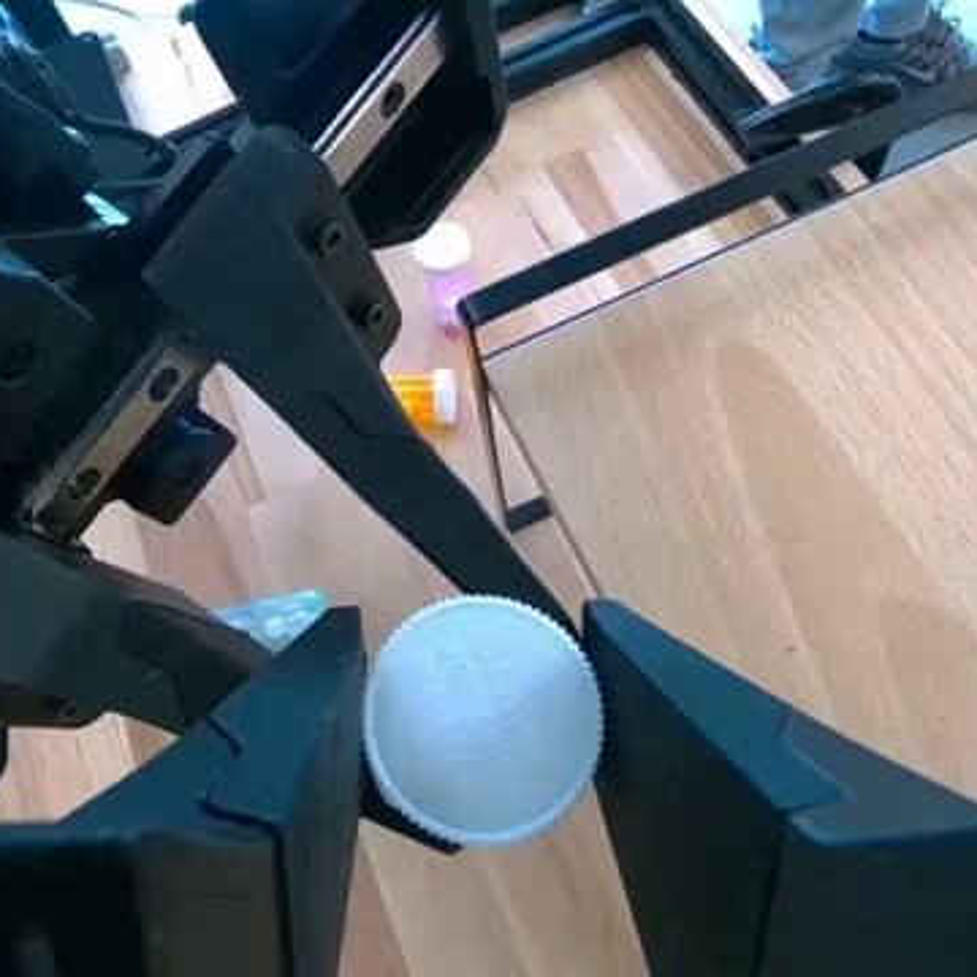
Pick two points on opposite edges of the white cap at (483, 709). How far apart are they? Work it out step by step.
Real span: about 2.6 cm
Edges: (483, 598), (483, 845)
Span in the image = 845 - 598 = 247 px
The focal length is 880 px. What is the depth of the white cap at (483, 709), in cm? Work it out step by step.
Distance from the camera = focal length * real span / span in the image = 880 * 2.6 / 247 = 9.3 cm
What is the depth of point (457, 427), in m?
0.43
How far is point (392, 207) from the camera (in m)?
0.16
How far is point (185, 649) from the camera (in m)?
0.14
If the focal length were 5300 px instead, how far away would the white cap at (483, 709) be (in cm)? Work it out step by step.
Distance from the camera = focal length * real span / span in the image = 5300 * 2.6 / 247 = 55.8 cm
